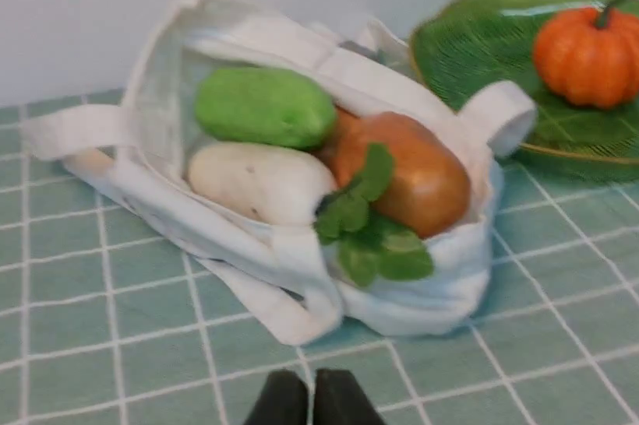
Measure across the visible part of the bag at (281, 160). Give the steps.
True size: about 22.7 cm
Opposite edges: (125, 90), (491, 255)
Apparent size = sqrt((491 - 125)^2 + (255 - 90)^2) = 401 px
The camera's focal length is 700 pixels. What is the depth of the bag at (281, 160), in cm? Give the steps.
Distance = focal length * true size / apparent size = 700 * 22.7 / 401 = 39.6 cm
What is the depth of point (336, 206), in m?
0.348
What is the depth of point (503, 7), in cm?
59.7
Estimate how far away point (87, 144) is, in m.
0.399
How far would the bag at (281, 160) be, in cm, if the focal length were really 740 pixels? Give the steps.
Distance = focal length * true size / apparent size = 740 * 22.7 / 401 = 41.9 cm
